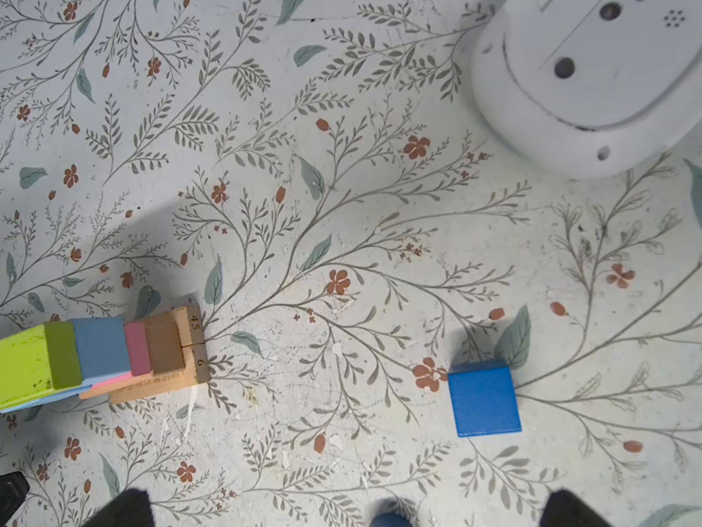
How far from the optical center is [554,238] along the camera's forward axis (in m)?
0.22

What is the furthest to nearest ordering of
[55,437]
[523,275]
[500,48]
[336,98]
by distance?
[55,437], [336,98], [523,275], [500,48]

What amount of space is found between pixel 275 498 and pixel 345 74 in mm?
258

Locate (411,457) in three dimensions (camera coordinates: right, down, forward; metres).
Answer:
(0.035, 0.106, 0.228)

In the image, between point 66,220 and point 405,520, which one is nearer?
point 405,520

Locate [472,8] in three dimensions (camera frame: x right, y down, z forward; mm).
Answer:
(71, -141, 244)

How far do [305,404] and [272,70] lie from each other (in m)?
0.21

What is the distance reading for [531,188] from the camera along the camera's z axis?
224 millimetres

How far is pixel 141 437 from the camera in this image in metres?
0.28

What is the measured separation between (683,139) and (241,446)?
300 millimetres

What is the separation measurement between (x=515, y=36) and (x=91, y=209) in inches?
12.36

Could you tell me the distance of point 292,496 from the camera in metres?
0.25

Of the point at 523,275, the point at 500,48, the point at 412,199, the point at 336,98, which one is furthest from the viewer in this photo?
the point at 336,98

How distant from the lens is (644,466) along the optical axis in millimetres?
195

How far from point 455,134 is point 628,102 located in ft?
0.28

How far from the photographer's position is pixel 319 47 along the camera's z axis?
0.891 feet

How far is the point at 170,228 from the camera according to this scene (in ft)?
0.96

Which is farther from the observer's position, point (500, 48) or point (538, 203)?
point (538, 203)

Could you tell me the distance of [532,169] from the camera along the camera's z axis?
22.5 cm

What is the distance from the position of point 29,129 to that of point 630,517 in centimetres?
49.5

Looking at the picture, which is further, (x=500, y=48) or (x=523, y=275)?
(x=523, y=275)

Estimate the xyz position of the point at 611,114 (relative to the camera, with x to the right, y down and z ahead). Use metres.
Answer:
(0.114, -0.061, 0.179)

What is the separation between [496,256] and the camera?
0.741 ft
